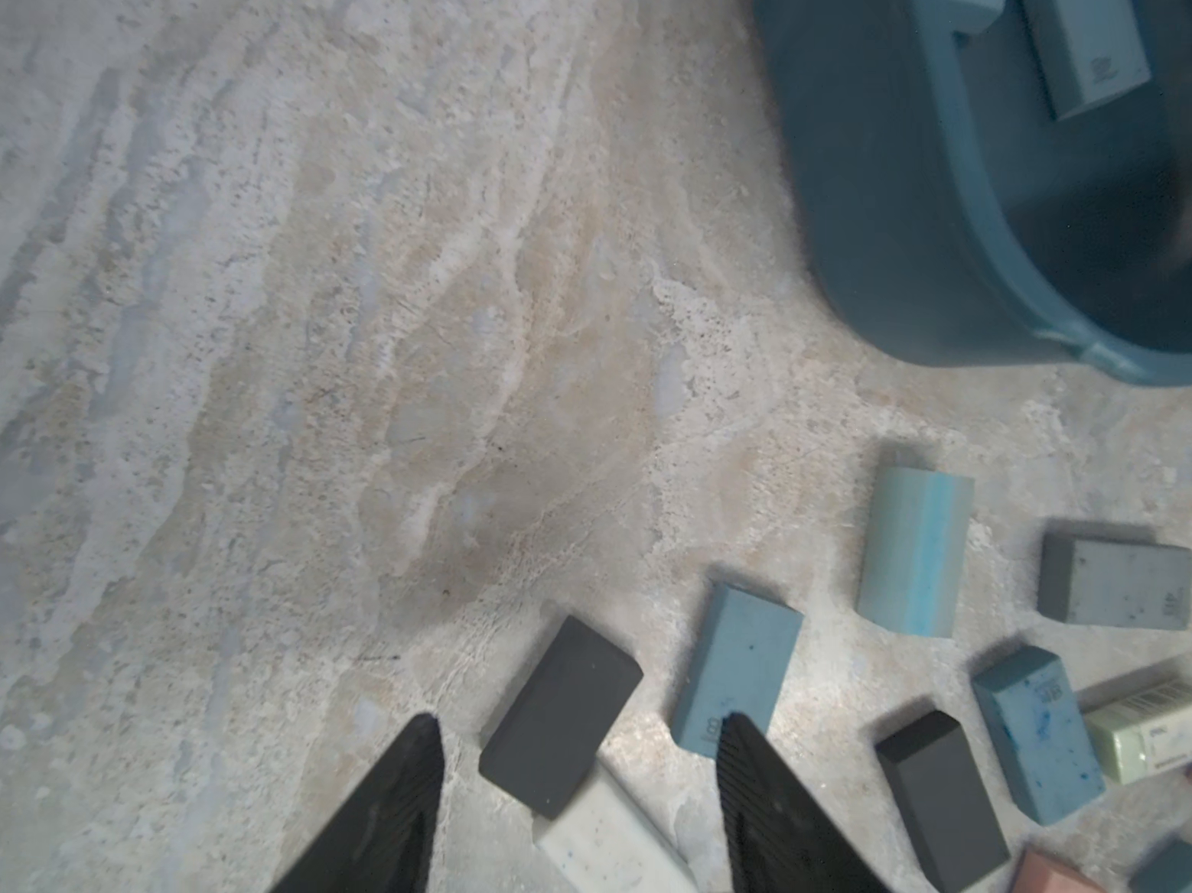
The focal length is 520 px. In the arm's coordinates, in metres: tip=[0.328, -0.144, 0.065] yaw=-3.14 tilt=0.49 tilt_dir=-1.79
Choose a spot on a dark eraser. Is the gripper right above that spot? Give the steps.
Dark eraser: at (581, 684)
Spot straight below the gripper: (564, 644)
Error right in the image ~ 0.005 m
Error up in the image ~ -0.010 m
Image right, in the arm's axes = (cos(yaw), sin(yaw)) = (cos(-3.14), sin(-3.14)) = (-1.000, -0.002)
Image up, in the arm's axes = (-sin(yaw), cos(yaw)) = (0.002, -1.000)
Move = error right * image right + error up * image up = 0.005 * (-1.000, -0.002) + (-0.010) * (0.002, -1.000) = (-0.005, 0.010) m
Target = tip + move = (0.328, -0.144) + (-0.005, 0.010) = (0.323, -0.134) m
Distance to move = sqrt((-0.005)**2 + 0.010**2) = 0.011 m
Lined up (within 0.02 m)? 0.011 < 0.02, so yes
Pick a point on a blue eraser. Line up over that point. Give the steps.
Blue eraser: at (749, 630)
Spot straight below the gripper: (564, 644)
Error right in the image ~ 0.052 m
Error up in the image ~ 0.002 m
Image right, in the arm's axes = (cos(yaw), sin(yaw)) = (cos(-3.14), sin(-3.14)) = (-1.000, -0.002)
Image up, in the arm's axes = (-sin(yaw), cos(yaw)) = (0.002, -1.000)
Move = error right * image right + error up * image up = 0.052 * (-1.000, -0.002) + 0.002 * (0.002, -1.000) = (-0.052, -0.002) m
Target = tip + move = (0.328, -0.144) + (-0.052, -0.002) = (0.276, -0.146) m
Distance to move = sqrt((-0.052)**2 + (-0.002)**2) = 0.052 m
Lined up to begin with (within 0.02 m)? 0.052 >= 0.02, so no
